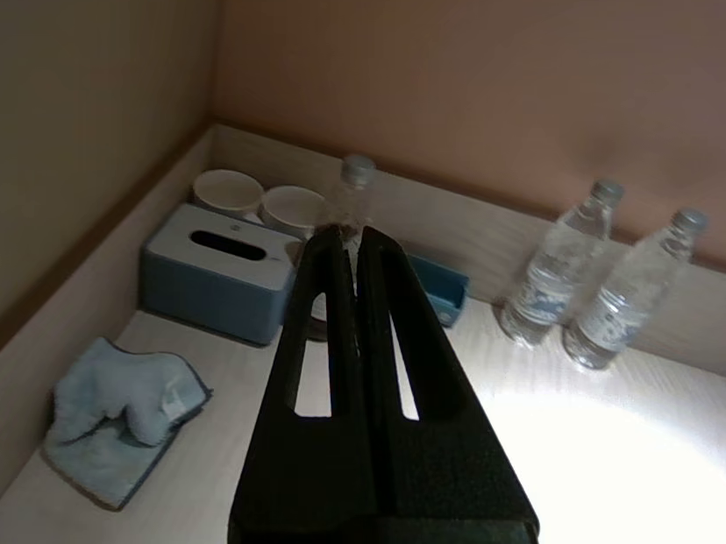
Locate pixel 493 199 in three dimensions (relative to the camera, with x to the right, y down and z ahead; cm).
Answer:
(16.1, -9.2, 73.9)

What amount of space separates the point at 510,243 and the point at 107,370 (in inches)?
20.02

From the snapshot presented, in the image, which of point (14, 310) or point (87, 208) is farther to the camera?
point (87, 208)

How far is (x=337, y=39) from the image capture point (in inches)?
25.25

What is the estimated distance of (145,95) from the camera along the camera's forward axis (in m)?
0.520

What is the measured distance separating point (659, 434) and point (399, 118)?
1.592 feet

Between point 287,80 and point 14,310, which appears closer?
point 14,310

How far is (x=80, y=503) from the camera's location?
0.459m

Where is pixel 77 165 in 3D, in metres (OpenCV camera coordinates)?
(-0.231, -0.087, 0.437)

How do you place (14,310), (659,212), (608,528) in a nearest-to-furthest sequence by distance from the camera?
1. (14,310)
2. (608,528)
3. (659,212)

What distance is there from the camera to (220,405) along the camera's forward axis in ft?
1.877

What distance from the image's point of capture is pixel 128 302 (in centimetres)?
60.1

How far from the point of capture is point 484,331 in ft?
2.531

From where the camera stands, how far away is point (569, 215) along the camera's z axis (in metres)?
0.688

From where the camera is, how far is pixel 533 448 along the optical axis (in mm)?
643

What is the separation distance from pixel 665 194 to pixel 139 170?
59.8 cm

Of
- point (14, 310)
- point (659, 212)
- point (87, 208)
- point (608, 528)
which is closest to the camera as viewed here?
point (14, 310)

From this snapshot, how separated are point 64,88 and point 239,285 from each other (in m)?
0.265

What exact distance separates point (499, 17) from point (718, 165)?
0.981 ft

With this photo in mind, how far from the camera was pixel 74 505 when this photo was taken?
45.7 cm

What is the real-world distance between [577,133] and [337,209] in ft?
0.980

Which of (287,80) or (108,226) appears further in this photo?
(287,80)

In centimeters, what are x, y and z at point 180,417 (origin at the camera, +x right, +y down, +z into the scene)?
(-17.4, 13.8, 52.5)
